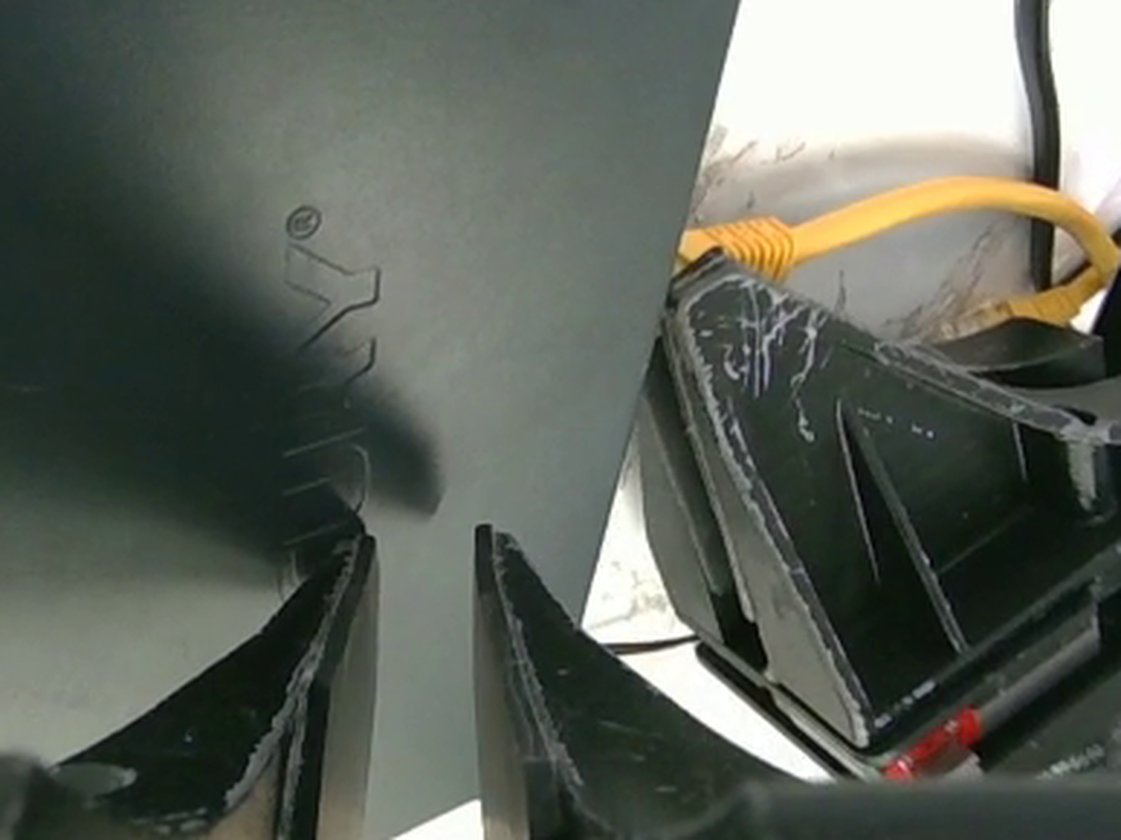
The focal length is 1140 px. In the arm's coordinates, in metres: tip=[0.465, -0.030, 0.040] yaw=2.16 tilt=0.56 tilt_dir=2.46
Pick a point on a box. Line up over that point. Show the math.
Box: at (210, 265)
Where the gripper would land: (403, 540)
Offset right in the picture: about -0.021 m
Offset up in the picture: about 0.053 m
Picture right, in the arm's axes = (cos(yaw), sin(yaw)) = (cos(2.16), sin(2.16)) = (-0.556, 0.831)
Picture up, in the arm's axes = (-sin(yaw), cos(yaw)) = (-0.831, -0.556)
Move = offset right * picture right + offset up * picture up = -0.021 * (-0.556, 0.831) + 0.053 * (-0.831, -0.556) = (-0.032, -0.047) m
Goal = tip + move = (0.465, -0.030) + (-0.032, -0.047) = (0.433, -0.077) m
Distance to move = sqrt((-0.032)^2 + (-0.047)^2) = 0.057 m
Lined up already (within 0.02 m)? 0.057 >= 0.02, so no
